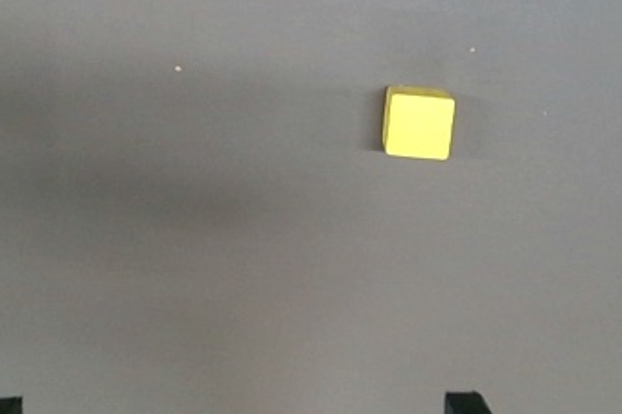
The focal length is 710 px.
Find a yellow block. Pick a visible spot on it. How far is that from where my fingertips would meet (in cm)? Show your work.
Where the fingertips would meet: pixel (235, 407), depth ≈ 16.4 cm
Yellow block: pixel (418, 113), depth ≈ 55.4 cm
Ahead = object depth - fingertip depth = 55.4 - 16.4 = 39.0 cm
Right of the fingertips ≈ 11.6 cm
Down from the fingertips ≈ -8.7 cm
Straight-line distance = √(ahead² + right² + down²) = √(39.0² + 11.6² + (-8.7)²) = 41.6 cm
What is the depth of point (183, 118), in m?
0.620
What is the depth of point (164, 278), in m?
0.657
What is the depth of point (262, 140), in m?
0.619
